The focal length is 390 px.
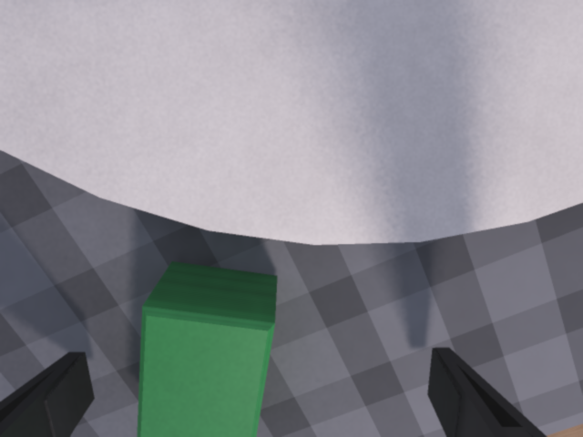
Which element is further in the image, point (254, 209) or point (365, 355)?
point (365, 355)

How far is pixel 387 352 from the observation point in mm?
113

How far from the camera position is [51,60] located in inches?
2.98

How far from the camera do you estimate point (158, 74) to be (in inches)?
3.06

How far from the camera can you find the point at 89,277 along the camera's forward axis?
0.104 metres

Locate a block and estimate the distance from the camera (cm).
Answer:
[205, 351], 8.3 cm

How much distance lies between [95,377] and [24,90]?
81mm

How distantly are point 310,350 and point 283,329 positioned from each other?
0.010 meters

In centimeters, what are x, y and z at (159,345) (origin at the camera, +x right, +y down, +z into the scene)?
(-2.8, 2.7, 8.2)

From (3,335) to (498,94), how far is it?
0.456 feet

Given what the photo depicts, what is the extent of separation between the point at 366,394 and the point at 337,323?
1.05 inches

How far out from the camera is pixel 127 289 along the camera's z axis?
105 mm

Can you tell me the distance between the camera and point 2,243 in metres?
0.101

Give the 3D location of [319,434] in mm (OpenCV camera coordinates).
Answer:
(9, 68, 122)

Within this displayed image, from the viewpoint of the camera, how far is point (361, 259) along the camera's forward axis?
103mm

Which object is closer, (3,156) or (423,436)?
(3,156)

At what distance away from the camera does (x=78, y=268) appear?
103mm
